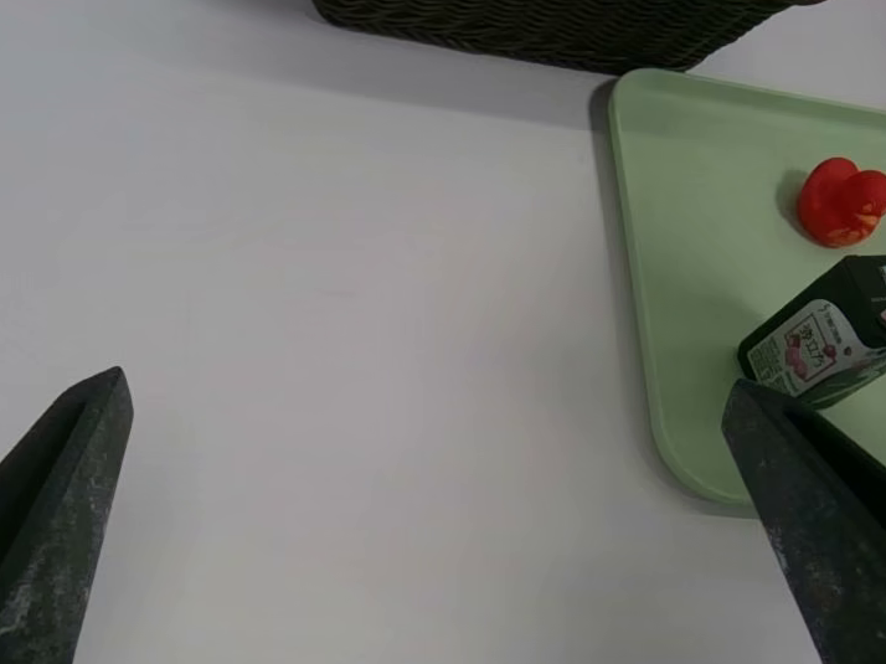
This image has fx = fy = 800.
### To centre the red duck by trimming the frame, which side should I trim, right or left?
left

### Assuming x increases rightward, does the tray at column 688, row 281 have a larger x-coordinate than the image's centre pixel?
yes

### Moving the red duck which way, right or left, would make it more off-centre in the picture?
right

